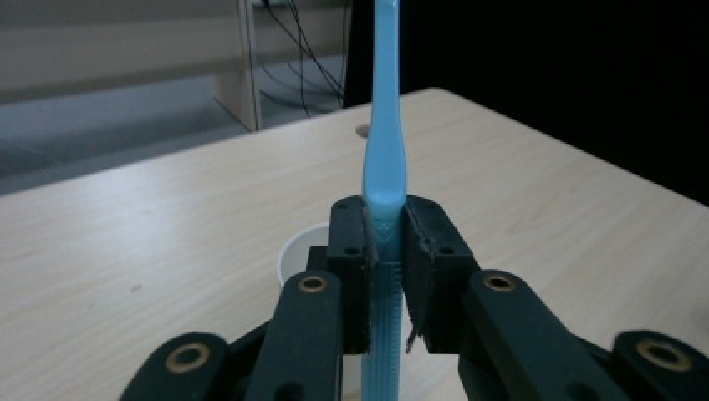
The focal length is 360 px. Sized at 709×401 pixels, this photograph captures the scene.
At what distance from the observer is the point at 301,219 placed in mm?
384

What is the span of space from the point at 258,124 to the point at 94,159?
613 millimetres

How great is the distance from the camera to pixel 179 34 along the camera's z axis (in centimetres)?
123.4

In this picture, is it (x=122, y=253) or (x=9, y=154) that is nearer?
(x=122, y=253)

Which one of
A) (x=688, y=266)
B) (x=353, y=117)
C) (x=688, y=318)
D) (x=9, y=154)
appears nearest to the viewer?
(x=688, y=318)

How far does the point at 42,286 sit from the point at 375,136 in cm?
33.8

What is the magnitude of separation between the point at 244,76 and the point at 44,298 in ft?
4.347

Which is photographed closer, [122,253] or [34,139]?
[122,253]

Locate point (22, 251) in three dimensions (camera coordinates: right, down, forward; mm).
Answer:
(-293, 45, 318)

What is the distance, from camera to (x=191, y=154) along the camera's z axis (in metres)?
0.462

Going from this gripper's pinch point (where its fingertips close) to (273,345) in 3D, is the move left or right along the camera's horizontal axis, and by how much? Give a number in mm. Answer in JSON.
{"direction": "left", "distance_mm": 22}

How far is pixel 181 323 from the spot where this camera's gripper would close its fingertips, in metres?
0.235

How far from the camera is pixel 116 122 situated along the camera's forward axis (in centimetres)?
139.7

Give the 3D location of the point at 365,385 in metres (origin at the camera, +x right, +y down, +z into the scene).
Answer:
(0.003, 0.053, 0.104)

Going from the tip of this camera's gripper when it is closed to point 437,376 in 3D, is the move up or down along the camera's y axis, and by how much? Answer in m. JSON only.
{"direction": "down", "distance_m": 0.121}

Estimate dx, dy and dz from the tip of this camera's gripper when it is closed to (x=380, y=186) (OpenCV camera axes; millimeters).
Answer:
(-3, -11, -23)

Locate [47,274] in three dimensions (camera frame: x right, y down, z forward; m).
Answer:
(-0.257, 0.062, 0.302)

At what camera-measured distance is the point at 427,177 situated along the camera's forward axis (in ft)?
1.517

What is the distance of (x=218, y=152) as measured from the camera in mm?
469

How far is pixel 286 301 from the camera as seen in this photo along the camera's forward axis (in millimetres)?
64

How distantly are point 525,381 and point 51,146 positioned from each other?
5.384ft

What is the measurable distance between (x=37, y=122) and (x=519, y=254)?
155.0 centimetres

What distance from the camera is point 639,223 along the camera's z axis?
427mm

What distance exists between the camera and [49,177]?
3.970ft

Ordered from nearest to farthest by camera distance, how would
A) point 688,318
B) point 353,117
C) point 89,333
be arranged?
point 89,333 → point 688,318 → point 353,117

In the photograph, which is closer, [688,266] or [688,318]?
[688,318]

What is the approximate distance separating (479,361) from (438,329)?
1.1 centimetres
